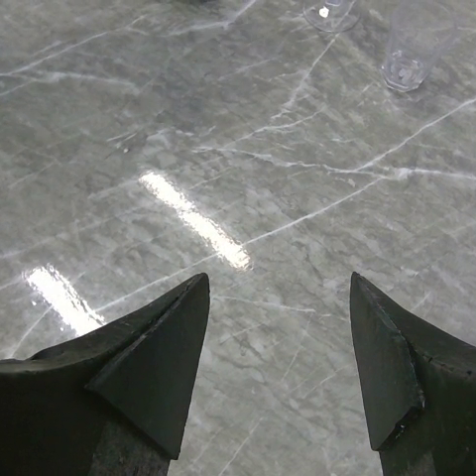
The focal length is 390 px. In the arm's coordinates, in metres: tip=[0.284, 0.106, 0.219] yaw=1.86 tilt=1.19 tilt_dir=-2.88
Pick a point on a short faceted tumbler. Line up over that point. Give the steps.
Short faceted tumbler: pixel (423, 32)
Where the gripper would land: (275, 329)
Gap right in the image ≈ 0.170 m
Gap up in the image ≈ 0.339 m
Image right, in the arm's axes = (cos(yaw), sin(yaw)) = (cos(1.86), sin(1.86)) = (-0.285, 0.958)
Image up, in the arm's axes = (-sin(yaw), cos(yaw)) = (-0.958, -0.285)
Move = gap right * image right + gap up * image up = 0.170 * (-0.285, 0.958) + 0.339 * (-0.958, -0.285) = (-0.373, 0.066) m
Goal = tip + move = (0.284, 0.106) + (-0.373, 0.066) = (-0.089, 0.172) m
Distance to move = sqrt((-0.373)^2 + 0.066^2) = 0.379 m
Already lined up (within 0.02 m)? 0.379 >= 0.02, so no
